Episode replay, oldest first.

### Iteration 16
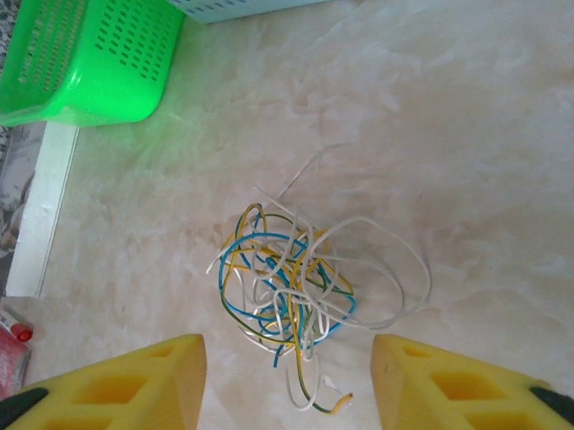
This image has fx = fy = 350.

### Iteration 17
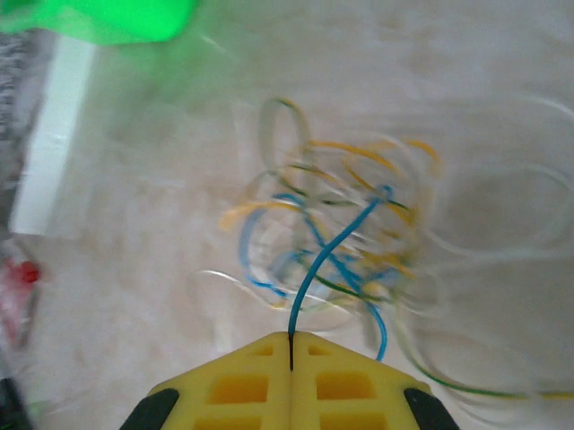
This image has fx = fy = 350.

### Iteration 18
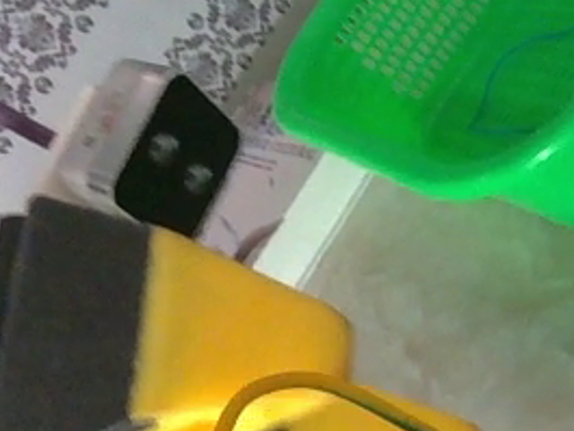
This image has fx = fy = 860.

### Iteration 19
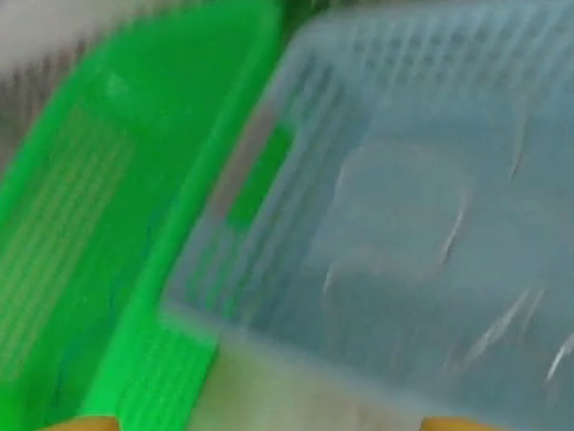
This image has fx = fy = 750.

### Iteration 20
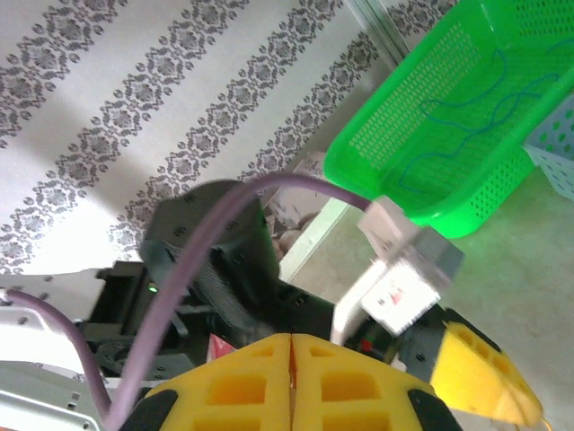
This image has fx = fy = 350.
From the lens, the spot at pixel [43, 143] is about 57.8 cm away.
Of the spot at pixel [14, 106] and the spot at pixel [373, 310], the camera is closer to the spot at pixel [373, 310].
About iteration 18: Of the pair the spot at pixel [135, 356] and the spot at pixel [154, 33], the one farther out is the spot at pixel [154, 33].
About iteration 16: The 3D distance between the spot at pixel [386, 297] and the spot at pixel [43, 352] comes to 44.5 cm.
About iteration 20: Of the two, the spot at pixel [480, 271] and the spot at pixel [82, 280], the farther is the spot at pixel [480, 271].
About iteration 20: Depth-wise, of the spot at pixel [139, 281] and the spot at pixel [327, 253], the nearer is the spot at pixel [139, 281].
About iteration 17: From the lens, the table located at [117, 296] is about 29.3 cm away.
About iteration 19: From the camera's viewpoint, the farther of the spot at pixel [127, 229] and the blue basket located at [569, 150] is the spot at pixel [127, 229].
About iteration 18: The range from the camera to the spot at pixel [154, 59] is 72.4 cm.
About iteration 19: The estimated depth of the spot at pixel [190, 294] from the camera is 42.7 cm.
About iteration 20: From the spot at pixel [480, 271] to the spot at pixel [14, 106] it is 69.5 cm.
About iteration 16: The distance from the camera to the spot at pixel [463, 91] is 18.5 cm.
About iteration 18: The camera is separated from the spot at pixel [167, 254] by 14.6 cm.
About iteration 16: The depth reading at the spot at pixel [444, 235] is 17.6 cm.
